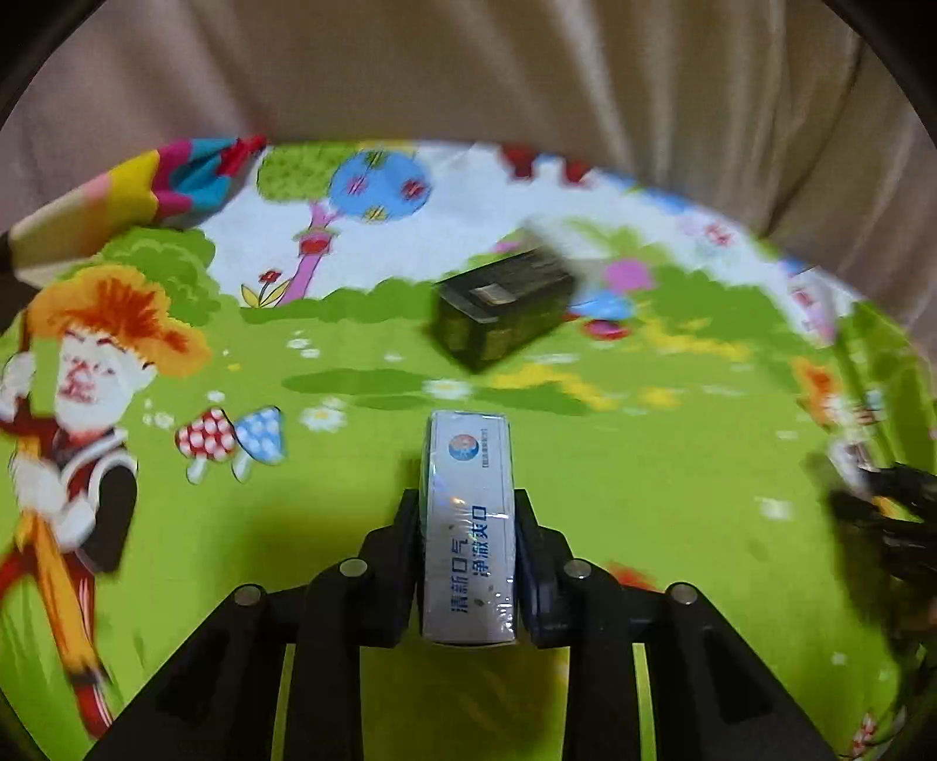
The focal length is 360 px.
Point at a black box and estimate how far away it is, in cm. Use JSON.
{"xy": [504, 316], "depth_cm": 16.6}
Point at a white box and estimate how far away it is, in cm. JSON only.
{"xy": [468, 537], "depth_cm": 9.2}
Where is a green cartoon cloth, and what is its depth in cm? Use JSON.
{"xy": [645, 498], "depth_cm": 14.8}
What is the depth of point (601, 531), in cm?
13.7
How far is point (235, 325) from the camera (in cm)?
19.5
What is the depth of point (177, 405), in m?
0.15
